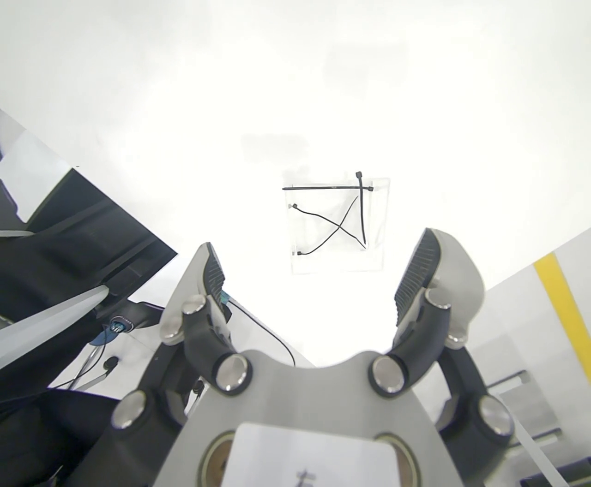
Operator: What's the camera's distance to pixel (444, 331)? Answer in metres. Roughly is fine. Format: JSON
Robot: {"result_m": 0.07}
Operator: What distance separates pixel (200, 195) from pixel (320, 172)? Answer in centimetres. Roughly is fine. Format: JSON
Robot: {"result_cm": 13}
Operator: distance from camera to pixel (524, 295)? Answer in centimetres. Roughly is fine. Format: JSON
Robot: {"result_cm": 105}
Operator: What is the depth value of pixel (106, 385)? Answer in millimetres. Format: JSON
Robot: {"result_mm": 1231}
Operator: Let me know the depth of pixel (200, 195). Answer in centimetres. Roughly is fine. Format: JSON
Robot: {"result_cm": 22}
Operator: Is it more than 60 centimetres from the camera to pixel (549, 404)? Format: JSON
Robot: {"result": true}
